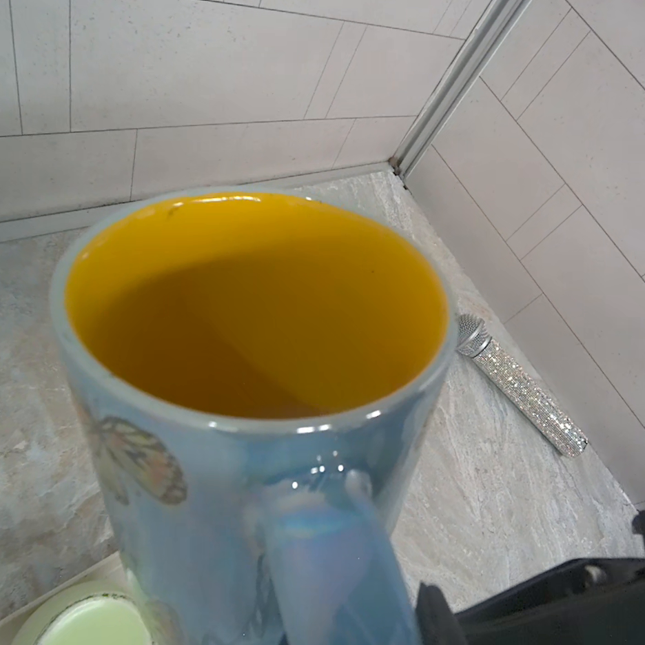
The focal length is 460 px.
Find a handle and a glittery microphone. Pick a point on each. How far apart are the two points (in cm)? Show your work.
Handle: at (346, 608), depth ≈ 6.6 cm
Glittery microphone: at (479, 347), depth ≈ 60.5 cm
Offset in the image plane ≈ 15.7 cm
Depth offset = 60.5 − 6.6 = 53.9 cm
Total distance = √(offset in the image plane² + depth offset²) = √(15.7² + 53.9²) = 56.1 cm
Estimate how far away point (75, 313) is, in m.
0.09
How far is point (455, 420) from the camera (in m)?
0.57
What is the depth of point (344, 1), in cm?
47.8
